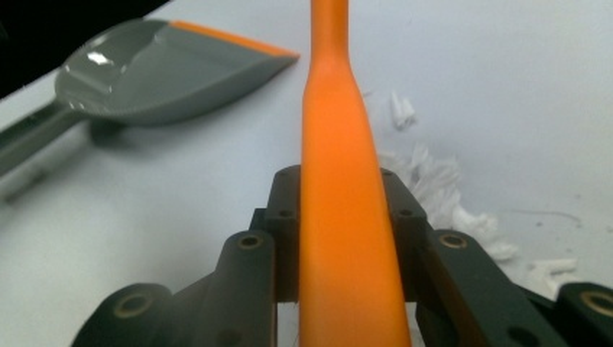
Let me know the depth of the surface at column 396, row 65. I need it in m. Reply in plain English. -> Maybe 0.23 m.
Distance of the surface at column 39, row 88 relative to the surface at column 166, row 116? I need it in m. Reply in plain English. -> Straight line: 0.21 m.
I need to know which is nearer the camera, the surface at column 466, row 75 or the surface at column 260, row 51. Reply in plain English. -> Pretty sure it's the surface at column 466, row 75.
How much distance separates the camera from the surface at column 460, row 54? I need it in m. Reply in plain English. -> About 0.22 m from the camera.
